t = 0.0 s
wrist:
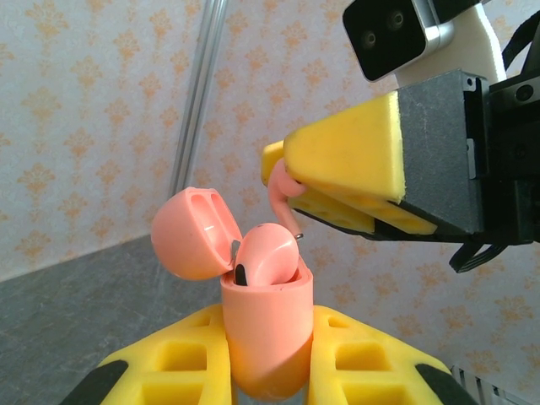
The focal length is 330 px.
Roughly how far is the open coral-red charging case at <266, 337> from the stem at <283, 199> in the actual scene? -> 6.9 cm
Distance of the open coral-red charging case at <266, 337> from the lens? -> 6.7 cm
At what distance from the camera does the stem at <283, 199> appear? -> 13.0 cm
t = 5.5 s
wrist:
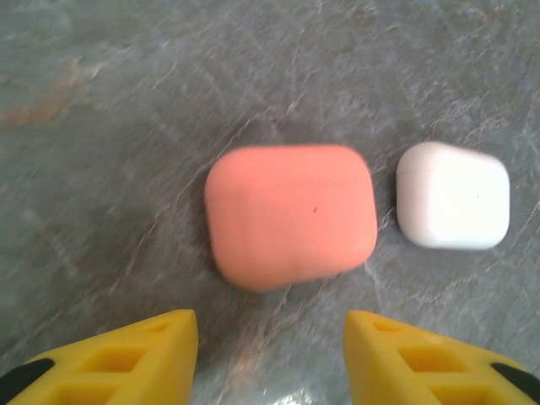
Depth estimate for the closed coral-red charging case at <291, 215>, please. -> 10.0 cm
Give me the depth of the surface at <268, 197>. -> 9.8 cm
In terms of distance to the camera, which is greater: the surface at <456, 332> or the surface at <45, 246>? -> the surface at <456, 332>
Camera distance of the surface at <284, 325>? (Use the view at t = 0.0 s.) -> 6.7 cm
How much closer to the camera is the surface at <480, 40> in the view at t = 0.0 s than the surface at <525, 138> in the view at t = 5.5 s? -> 5.1 cm
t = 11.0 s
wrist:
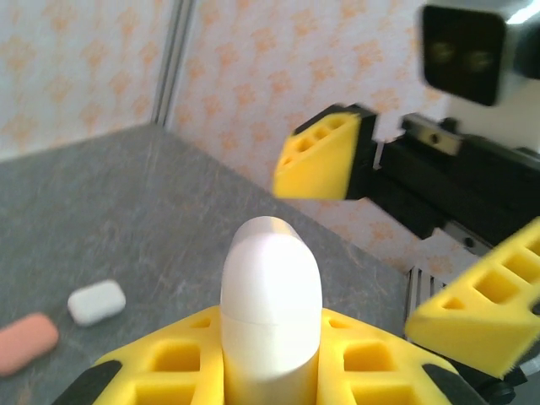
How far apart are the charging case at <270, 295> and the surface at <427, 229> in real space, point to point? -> 16.3 cm
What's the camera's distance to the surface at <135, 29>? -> 66.7 cm
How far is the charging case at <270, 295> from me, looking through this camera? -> 6.0 cm
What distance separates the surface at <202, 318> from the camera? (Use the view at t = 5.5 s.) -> 10.5 cm
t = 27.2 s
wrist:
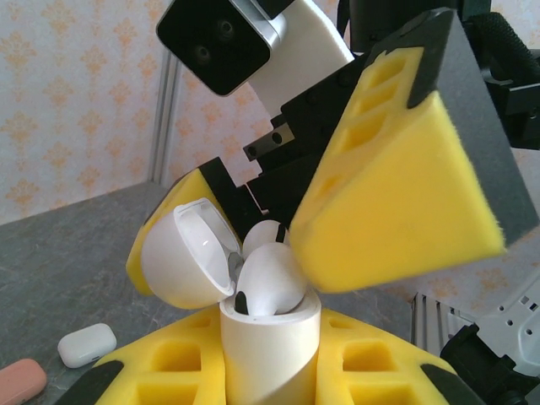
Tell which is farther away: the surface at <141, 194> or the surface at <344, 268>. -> the surface at <141, 194>
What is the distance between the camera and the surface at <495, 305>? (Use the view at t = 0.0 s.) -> 60.2 cm
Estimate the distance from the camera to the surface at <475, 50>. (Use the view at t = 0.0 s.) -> 14.7 cm
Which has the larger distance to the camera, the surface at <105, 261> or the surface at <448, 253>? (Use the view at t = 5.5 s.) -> the surface at <448, 253>
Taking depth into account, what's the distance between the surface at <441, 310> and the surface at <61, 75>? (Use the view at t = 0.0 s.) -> 79.7 cm
